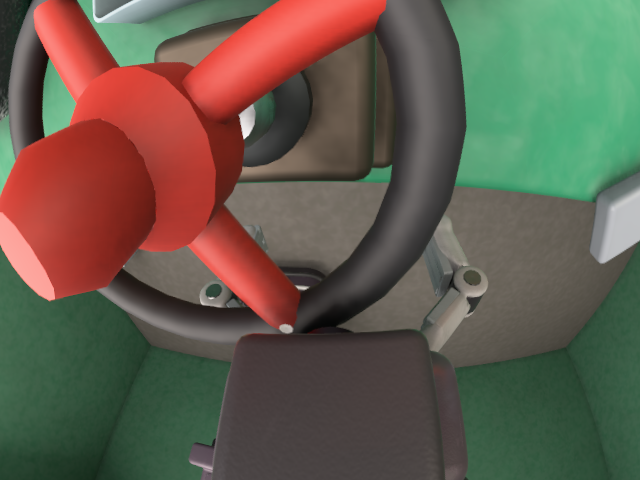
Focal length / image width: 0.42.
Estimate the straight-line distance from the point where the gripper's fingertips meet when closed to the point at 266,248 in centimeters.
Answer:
3.5

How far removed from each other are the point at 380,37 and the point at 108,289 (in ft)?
0.263

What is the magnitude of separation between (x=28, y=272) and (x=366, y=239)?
0.158 ft

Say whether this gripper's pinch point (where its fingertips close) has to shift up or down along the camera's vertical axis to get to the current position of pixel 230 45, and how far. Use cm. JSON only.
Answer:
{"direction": "up", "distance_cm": 1.9}

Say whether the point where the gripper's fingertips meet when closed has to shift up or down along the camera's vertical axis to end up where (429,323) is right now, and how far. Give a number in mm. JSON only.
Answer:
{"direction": "down", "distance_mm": 30}

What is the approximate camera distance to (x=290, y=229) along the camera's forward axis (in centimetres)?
115.7

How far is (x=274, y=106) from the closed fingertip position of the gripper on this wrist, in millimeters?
63

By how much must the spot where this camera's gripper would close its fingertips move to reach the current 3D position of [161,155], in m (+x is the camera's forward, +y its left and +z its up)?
(-0.093, 0.028, 0.006)

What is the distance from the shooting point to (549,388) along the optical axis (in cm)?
143.5

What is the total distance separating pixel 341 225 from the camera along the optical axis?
1125 mm

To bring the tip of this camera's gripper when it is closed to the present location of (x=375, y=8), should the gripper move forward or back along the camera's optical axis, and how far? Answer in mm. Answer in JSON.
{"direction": "back", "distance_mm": 98}

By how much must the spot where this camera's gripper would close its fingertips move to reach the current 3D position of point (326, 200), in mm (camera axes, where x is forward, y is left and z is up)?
(942, -17, 153)

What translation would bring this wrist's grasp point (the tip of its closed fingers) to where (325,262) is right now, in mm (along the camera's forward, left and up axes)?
(1131, -16, -109)

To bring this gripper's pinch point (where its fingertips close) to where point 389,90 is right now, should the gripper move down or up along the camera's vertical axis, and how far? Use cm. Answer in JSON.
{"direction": "up", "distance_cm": 7.8}

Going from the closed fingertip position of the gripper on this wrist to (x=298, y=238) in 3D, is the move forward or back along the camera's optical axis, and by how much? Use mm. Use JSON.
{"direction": "forward", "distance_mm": 1062}

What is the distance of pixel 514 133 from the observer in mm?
146

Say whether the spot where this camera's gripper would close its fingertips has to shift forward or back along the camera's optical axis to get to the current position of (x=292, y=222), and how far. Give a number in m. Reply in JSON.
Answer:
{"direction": "forward", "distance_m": 1.016}

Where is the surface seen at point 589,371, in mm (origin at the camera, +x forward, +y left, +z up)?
(1292, -2369, -1156)

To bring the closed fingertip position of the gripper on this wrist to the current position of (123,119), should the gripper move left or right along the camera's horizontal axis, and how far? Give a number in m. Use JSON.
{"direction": "left", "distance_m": 0.033}

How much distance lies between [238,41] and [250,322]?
0.054m
